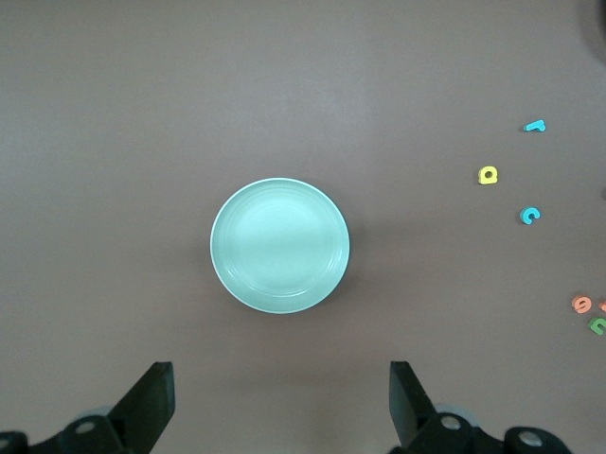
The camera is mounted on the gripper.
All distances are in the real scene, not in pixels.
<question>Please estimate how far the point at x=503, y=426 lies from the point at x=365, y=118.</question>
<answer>0.545 m.</answer>
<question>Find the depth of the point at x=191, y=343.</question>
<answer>0.573 m.</answer>
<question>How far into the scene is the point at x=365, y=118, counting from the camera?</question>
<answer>0.514 m.</answer>
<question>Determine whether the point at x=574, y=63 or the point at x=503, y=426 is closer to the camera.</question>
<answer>The point at x=574, y=63.</answer>
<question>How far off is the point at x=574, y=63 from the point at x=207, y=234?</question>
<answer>0.567 m.</answer>
